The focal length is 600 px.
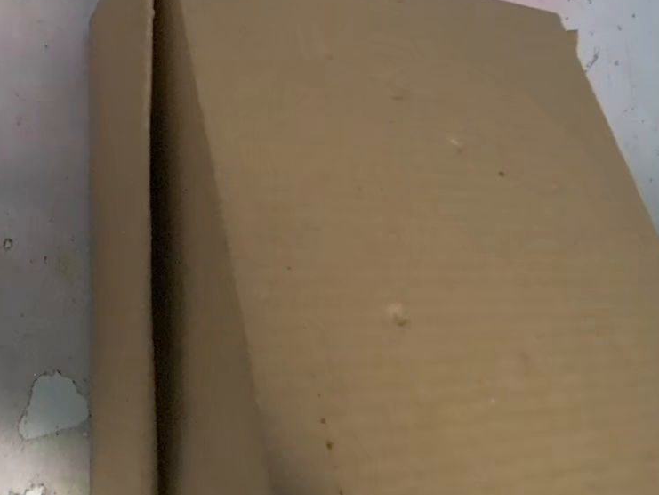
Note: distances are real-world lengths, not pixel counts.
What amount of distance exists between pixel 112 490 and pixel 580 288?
0.442ft

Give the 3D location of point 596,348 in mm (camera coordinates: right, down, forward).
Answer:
(64, 25, 176)

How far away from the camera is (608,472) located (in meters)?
0.158

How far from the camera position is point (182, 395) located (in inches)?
5.04

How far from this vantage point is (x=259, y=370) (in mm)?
113

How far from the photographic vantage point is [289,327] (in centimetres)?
12.1

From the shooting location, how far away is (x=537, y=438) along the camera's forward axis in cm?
14.8

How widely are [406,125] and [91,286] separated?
100mm

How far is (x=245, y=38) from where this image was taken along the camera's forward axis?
148 millimetres

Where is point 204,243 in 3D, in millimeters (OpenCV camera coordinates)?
(-27, 0, 126)

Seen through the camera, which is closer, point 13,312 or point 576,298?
point 13,312

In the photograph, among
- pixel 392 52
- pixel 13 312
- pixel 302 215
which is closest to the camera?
pixel 302 215

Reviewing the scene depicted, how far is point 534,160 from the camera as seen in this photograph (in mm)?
197

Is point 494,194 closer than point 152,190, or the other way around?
point 152,190

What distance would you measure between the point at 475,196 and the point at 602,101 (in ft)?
0.671

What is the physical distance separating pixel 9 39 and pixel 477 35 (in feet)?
0.472

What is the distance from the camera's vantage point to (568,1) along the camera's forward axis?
1.119 feet

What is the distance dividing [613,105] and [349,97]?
0.234 m

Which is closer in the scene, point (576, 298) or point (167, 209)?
point (167, 209)

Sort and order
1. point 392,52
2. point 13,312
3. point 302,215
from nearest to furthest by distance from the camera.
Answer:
1. point 302,215
2. point 13,312
3. point 392,52

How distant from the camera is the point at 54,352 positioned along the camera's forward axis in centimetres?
16.6

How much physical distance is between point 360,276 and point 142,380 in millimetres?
54

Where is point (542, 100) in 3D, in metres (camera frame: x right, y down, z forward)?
(0.060, -0.041, 0.213)
